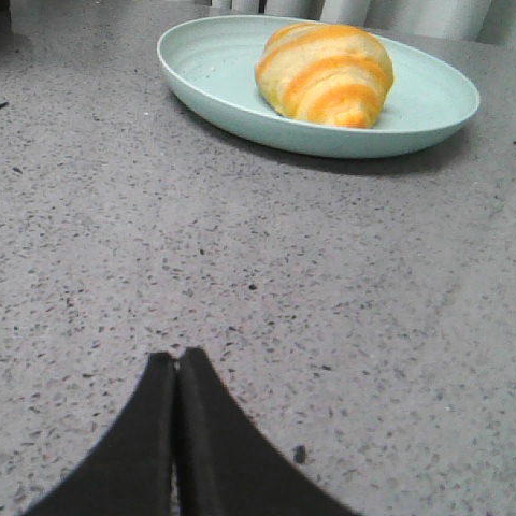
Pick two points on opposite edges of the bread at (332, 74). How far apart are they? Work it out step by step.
Actual size ~ 8.2 cm
Opposite edges: (256, 62), (392, 85)
Size in the image = sqrt((392 - 256)**2 + (85 - 62)**2) = 138 px
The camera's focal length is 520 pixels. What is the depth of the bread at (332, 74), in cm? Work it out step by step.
Distance from the camera = focal length * actual size / size in the image = 520 * 8.2 / 138 = 30.9 cm
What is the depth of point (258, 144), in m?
0.301
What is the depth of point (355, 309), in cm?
19.9
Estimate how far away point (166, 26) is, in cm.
46.9
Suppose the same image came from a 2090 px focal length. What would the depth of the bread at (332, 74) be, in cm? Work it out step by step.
Distance from the camera = focal length * actual size / size in the image = 2090 * 8.2 / 138 = 124.2 cm
